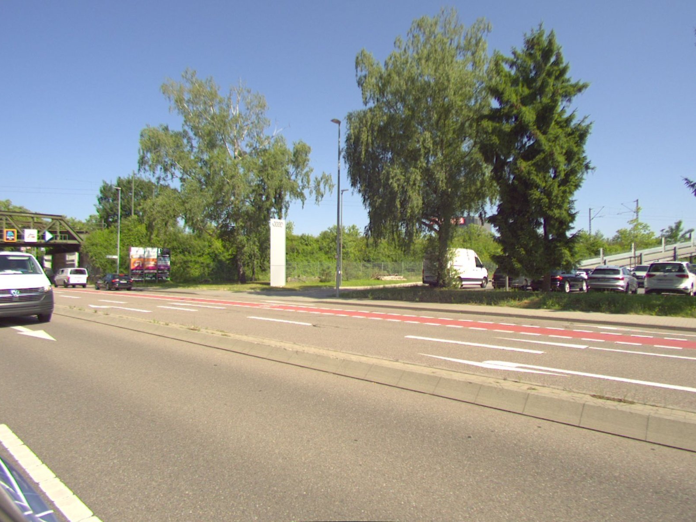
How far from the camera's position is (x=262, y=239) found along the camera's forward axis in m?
40.1

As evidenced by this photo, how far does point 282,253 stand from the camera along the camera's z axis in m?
38.3

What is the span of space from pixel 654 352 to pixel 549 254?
436 inches

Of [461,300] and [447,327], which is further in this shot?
[461,300]

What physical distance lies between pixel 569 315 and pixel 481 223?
623 centimetres

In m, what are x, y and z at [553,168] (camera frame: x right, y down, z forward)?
(8.34, -3.64, 17.48)

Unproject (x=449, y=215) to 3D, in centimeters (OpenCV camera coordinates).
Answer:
(499, -220, 2133)

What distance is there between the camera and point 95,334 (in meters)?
9.69

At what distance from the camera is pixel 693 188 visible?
16.8m

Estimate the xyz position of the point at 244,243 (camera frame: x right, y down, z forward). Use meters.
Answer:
(-8.92, -1.46, 37.71)

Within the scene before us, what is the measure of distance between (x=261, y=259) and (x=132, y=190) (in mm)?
43461

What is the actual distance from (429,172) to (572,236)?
23.4ft

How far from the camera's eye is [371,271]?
56.1 m

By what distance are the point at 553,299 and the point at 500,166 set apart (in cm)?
617

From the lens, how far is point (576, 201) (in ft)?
60.8

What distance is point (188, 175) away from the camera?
3791 centimetres

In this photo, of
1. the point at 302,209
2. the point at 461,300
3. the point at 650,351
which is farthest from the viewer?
the point at 302,209

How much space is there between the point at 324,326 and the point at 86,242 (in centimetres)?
5348

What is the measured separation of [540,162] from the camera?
57.4 feet

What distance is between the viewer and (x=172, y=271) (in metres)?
51.0

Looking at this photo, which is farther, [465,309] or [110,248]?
[110,248]

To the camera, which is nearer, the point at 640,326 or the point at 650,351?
the point at 650,351

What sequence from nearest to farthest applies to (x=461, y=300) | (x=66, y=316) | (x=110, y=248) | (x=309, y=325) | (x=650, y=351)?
1. (x=650, y=351)
2. (x=309, y=325)
3. (x=66, y=316)
4. (x=461, y=300)
5. (x=110, y=248)
